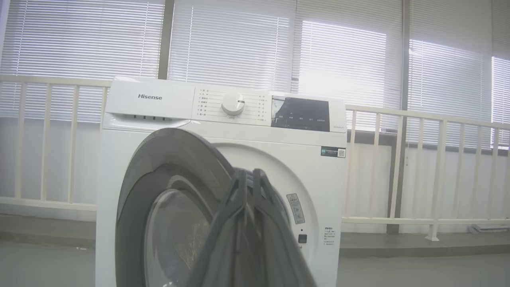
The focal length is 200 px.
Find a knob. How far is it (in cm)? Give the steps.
Pixel: (232, 104)
Endpoints: (222, 104), (244, 104)
Size in pixels = 244 − 222 = 22 px
True size ≈ 5.3 cm
Distance from the camera = focal length × true size / size in pixels = 200 × 5.3 / 22 = 48.2 cm
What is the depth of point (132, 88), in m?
0.47
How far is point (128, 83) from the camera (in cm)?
46.5
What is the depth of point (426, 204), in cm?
159.7
